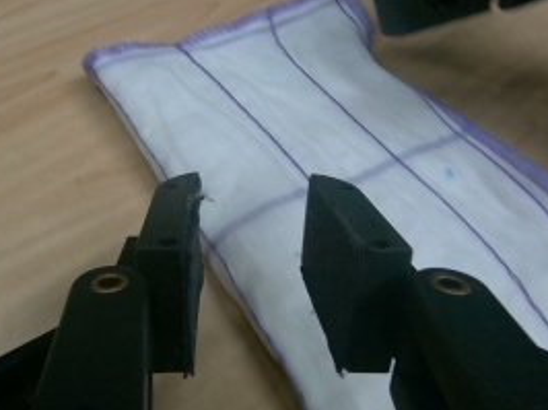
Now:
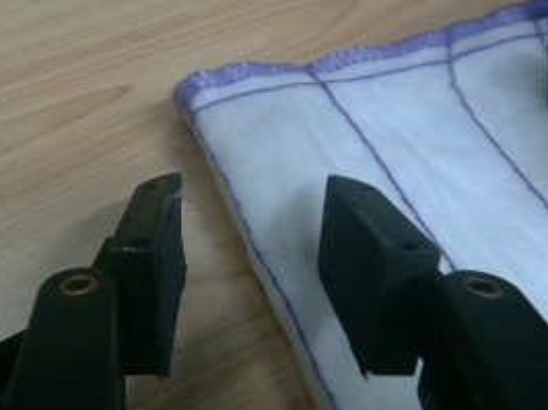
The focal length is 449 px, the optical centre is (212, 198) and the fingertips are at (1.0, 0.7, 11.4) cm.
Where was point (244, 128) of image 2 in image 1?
[133, 82]
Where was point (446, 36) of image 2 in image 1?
[267, 12]
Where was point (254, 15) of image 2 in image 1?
[142, 19]
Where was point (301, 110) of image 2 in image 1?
[173, 69]
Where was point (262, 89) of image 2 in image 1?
[144, 57]
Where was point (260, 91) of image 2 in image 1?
[143, 58]
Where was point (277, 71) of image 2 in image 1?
[153, 46]
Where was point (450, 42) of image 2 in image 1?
[270, 16]
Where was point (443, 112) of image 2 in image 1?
[272, 61]
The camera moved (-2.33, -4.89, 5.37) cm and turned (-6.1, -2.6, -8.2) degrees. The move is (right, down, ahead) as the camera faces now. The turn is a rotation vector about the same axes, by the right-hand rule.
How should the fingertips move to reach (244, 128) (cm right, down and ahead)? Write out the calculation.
In image 1: (133, 82)
Lens distortion: small
With the camera's turn undone = (133, 82) rotated by (6.1, 2.6, 8.2) degrees = (173, 21)
Parallax in y = 21 - 128 = -107 px
Pixels from centre = 21 - 198 = -177 px
Depth = (focal length * move down - pixels from centre * move ahead) / parallax = (449 * (-4.89) - (-177) * 5.37) / (-107) = (-2195.61 - (-950.49)) / (-107) = -1245.12 / (-107) = 11.6 cm
Right of the camera = (x - centre x) * depth / focal length = (244 - 212) * 11.6 / 449 = 0.8 cm
Down from the camera = (y - centre y) * depth / focal length = (128 - 198) * 11.6 / 449 = -1.8 cm
Offset = (right, down, depth) - fingertips = (0.8, -1.8, 11.6) - (1.0, 0.7, 11.4) = (-0.2, -2.5, 0.2) cm
Would the fingertips close on that exact spot? no
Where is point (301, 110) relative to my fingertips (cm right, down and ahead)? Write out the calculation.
In image 1: (173, 69)
Lens distortion: small
With the camera's turn undone = (173, 69) rotated by (6.1, 2.6, 8.2) degrees = (215, 13)
Parallax in y = 13 - 110 = -97 px
Pixels from centre = 13 - 198 = -185 px
Depth = (focal length * move down - pixels from centre * move ahead) / parallax = (449 * (-4.89) - (-185) * 5.37) / (-97) = (-2195.61 - (-993.45)) / (-97) = -1202.16 / (-97) = 12.4 cm
Right of the camera = (x - centre x) * depth / focal length = (301 - 212) * 12.4 / 449 = 2.5 cm
Down from the camera = (y - centre y) * depth / focal length = (110 - 198) * 12.4 / 449 = -2.4 cm
Offset = (right, down, depth) - fingertips = (2.5, -2.4, 12.4) - (1.0, 0.7, 11.4) = (1.5, -3.1, 1.0) cm
Would the fingertips close on that exact spot? no
